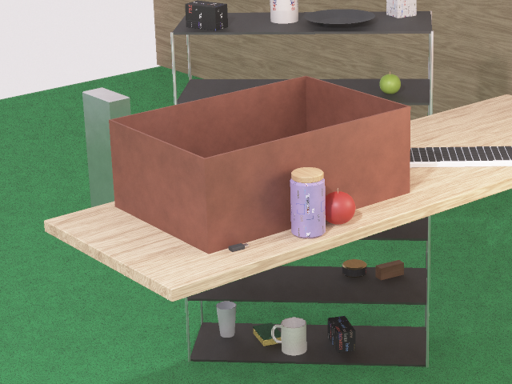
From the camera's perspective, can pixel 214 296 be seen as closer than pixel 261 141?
No

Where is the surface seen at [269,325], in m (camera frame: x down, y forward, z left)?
(0.464, 4.526, -0.046)

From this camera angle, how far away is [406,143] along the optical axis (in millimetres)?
3133

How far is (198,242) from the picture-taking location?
287.3 centimetres

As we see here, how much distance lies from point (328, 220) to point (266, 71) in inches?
175.98

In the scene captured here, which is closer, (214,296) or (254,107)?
(254,107)

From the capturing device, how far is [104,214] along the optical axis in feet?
10.184

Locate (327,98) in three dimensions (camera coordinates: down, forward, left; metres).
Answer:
(-0.241, 3.354, -0.185)

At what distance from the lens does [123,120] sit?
3101 mm

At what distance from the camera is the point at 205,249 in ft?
9.376

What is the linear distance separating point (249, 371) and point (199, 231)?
1513 millimetres

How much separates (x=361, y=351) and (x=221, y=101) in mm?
1424

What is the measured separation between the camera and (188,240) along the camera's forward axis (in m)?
2.908

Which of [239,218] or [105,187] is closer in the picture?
[239,218]

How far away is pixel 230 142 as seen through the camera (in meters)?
3.312

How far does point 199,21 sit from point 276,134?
758mm

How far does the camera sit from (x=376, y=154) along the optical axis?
308.1cm
